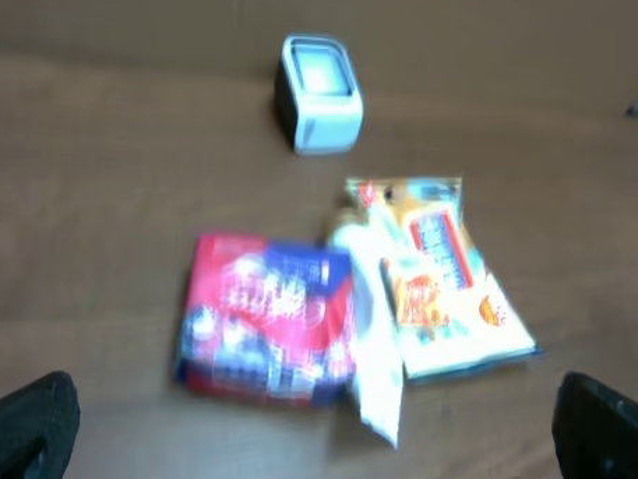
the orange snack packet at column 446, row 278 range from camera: 17.4 inches.
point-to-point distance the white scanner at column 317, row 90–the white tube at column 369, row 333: 12.2 inches.
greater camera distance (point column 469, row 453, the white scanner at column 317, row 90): The white scanner at column 317, row 90.
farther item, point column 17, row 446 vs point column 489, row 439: Point column 489, row 439.
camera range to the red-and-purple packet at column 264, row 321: 12.8 inches.
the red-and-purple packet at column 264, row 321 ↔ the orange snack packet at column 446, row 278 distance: 7.9 inches.
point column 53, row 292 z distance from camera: 14.0 inches.
